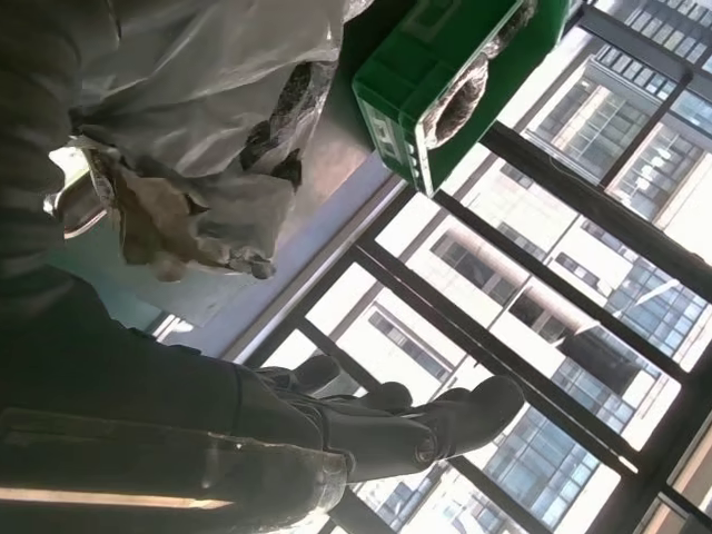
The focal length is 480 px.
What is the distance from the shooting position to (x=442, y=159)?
824 mm

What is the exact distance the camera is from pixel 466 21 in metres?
0.613

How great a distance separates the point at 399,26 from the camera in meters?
0.626

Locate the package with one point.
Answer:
[211,66]

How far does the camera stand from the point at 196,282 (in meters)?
0.656

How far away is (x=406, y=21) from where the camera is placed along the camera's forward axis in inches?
24.69
